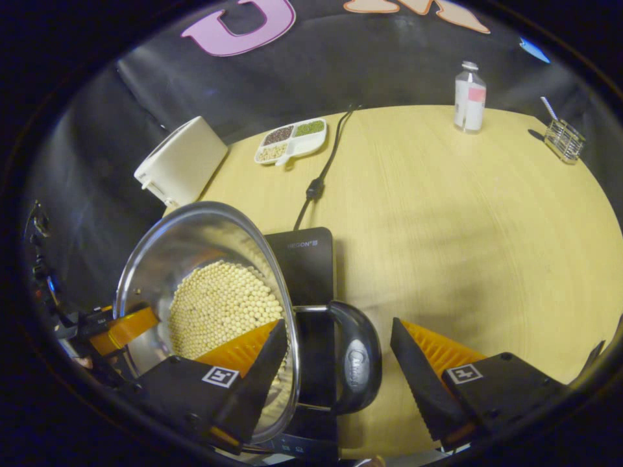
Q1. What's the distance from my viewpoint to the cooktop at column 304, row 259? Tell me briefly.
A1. About 18.6 cm from the camera.

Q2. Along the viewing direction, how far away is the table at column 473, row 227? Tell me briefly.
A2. I'd say 19.9 cm.

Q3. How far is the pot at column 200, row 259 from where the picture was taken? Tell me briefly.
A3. 23.8 cm from the camera.

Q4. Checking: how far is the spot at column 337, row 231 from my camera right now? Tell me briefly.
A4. Somewhere near 26.0 cm.

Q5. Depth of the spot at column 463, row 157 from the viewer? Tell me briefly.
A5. 25.8 cm, roughly.

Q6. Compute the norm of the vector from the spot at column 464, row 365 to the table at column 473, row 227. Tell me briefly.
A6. Close to 20.8 cm.

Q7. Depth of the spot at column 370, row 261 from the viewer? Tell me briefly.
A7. It's roughly 22.4 cm from the lens.

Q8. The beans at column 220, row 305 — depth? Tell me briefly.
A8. The depth is 20.7 cm.

